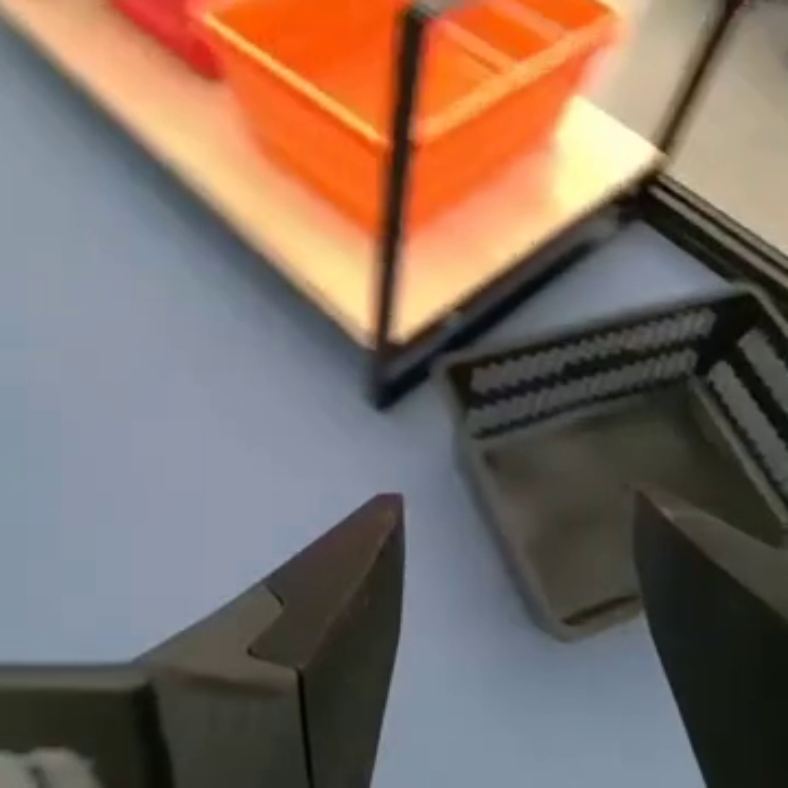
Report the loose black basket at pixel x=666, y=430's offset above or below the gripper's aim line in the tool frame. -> 0.072 m down
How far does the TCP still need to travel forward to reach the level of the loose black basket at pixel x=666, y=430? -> About 0.202 m
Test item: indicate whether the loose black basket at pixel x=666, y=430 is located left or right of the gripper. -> Right
